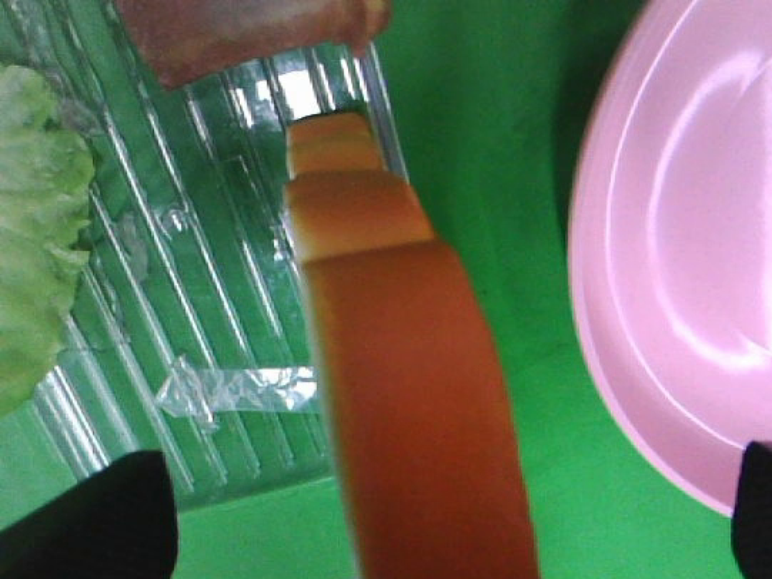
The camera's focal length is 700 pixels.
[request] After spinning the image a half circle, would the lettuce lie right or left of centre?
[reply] right
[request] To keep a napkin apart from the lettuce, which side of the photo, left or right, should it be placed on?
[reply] right
